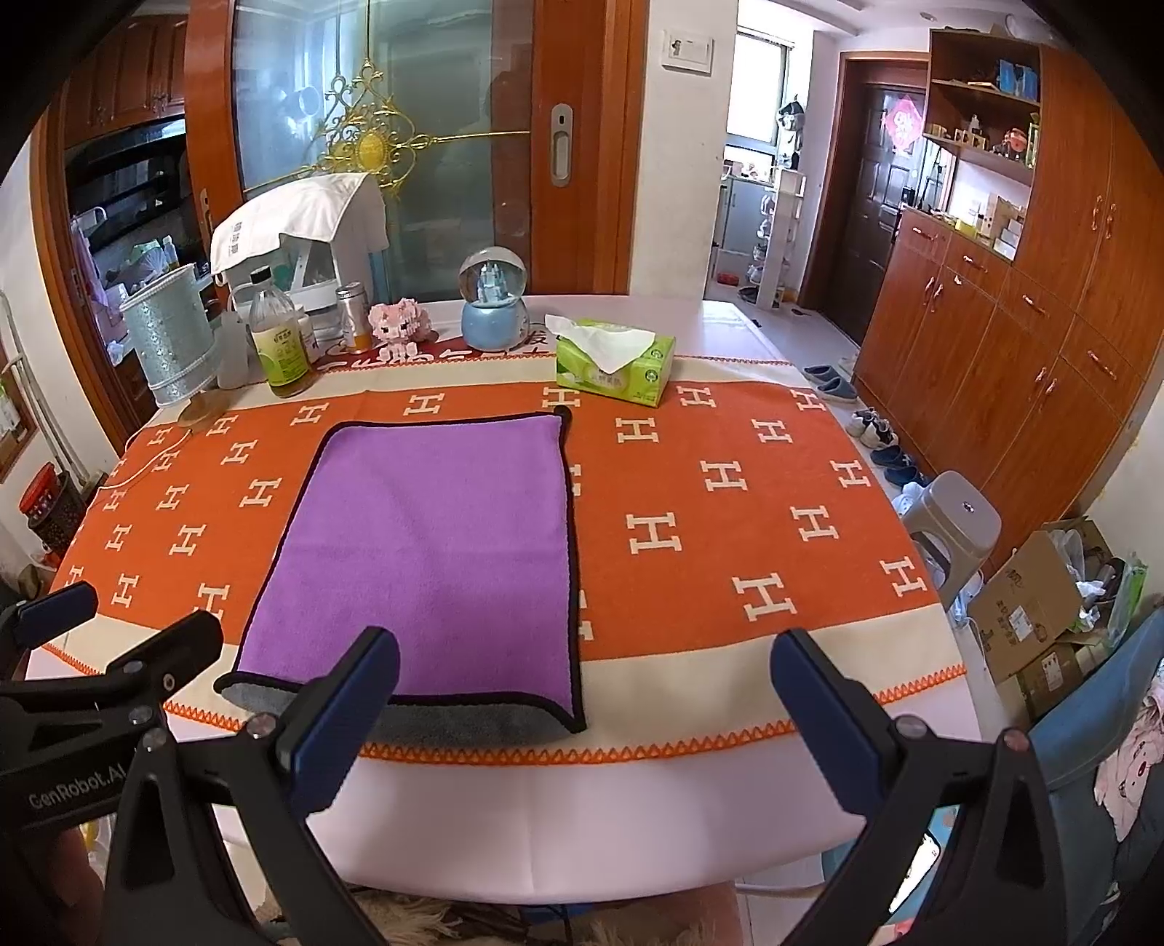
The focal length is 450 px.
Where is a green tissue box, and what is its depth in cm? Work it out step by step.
Pixel: (640, 382)
Opposite edges: (556, 371), (669, 371)
Apparent span = 669 - 556 = 113 px
Real span ~ 13.9 cm
Depth = focal length * real span / apparent span = 450 * 13.9 / 113 = 55.4 cm
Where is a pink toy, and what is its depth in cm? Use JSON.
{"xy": [401, 323], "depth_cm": 58.9}
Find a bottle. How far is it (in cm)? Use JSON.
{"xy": [273, 313], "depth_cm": 46.2}
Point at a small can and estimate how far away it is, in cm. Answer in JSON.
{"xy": [349, 297], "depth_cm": 56.7}
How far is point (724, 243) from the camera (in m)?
2.795
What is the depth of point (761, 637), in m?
0.328
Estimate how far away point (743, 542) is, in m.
0.395
